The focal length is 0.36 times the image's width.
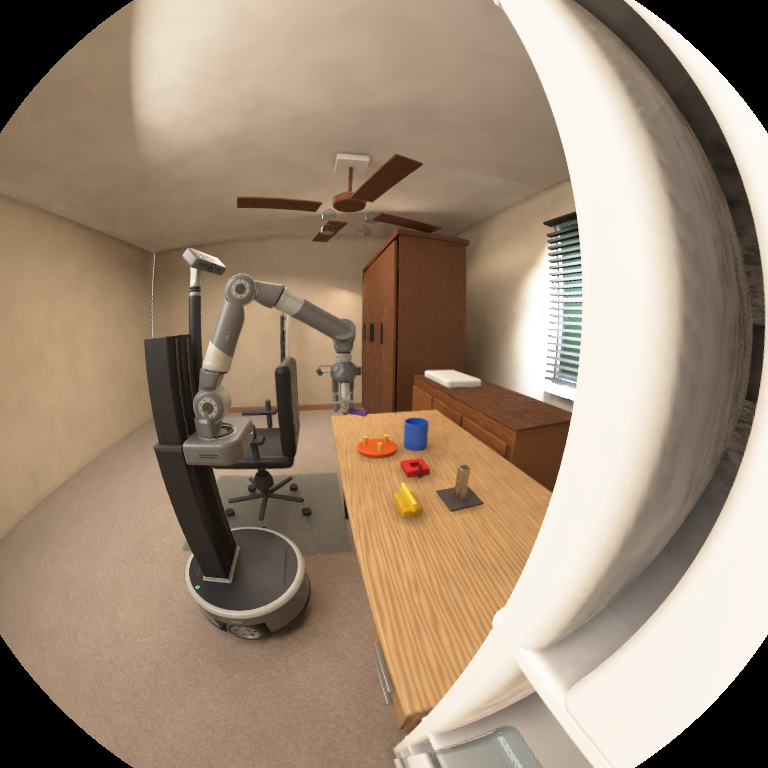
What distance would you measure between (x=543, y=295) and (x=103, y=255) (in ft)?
16.453

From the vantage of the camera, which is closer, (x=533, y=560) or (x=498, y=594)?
(x=533, y=560)

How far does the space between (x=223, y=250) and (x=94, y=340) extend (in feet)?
7.571

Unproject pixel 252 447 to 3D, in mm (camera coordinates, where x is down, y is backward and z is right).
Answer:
(349, -1377, -724)

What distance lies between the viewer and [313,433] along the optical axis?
3.280m

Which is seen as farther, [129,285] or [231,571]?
[129,285]

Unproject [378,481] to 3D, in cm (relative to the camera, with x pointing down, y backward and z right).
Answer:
(34.9, -94.7, -2.0)

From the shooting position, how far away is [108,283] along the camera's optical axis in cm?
209.5

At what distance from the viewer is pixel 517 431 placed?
1094mm

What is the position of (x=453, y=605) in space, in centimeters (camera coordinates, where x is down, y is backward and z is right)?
(45.8, -43.1, 14.4)

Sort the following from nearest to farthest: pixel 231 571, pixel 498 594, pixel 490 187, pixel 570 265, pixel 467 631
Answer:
pixel 467 631, pixel 498 594, pixel 231 571, pixel 570 265, pixel 490 187

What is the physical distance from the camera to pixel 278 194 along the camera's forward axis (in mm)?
2216

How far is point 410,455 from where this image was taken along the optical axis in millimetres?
1156

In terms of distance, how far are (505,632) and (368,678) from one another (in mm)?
1217

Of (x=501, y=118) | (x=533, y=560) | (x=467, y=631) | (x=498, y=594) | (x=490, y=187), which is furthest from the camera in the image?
(x=490, y=187)

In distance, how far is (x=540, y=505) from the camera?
2.444ft

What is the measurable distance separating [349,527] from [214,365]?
139.0cm

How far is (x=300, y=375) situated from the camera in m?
4.074

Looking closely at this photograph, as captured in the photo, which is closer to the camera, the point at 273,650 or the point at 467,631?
the point at 467,631

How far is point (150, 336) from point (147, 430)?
1561 mm

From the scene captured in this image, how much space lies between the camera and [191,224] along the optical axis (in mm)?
2471

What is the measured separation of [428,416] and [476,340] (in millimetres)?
2084

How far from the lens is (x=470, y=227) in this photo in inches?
125.36
